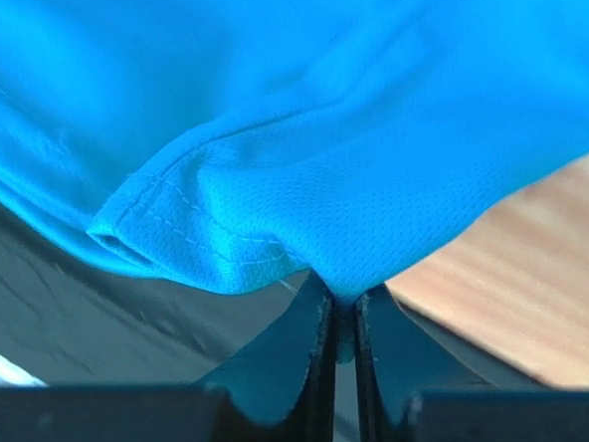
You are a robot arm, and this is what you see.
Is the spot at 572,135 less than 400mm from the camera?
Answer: Yep.
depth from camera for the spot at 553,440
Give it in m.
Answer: I'd estimate 0.031m.
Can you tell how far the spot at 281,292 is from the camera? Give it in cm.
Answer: Roughly 23.8cm.
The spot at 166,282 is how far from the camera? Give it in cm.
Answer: Somewhere near 25.3cm.
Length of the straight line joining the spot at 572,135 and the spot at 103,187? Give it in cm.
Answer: Roughly 13.0cm.
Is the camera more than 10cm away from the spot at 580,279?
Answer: Yep.
